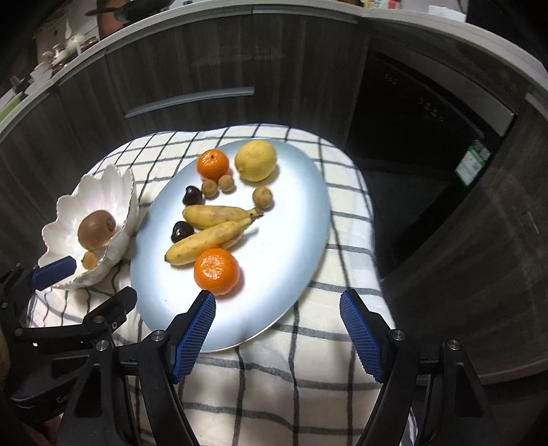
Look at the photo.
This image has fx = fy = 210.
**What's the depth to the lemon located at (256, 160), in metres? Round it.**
0.26

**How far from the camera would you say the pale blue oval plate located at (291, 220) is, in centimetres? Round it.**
26

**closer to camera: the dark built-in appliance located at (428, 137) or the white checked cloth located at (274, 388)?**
white checked cloth

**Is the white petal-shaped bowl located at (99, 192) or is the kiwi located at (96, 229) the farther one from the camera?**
white petal-shaped bowl

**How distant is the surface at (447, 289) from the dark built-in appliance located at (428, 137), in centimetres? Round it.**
33

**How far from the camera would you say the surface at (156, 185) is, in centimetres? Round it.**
30

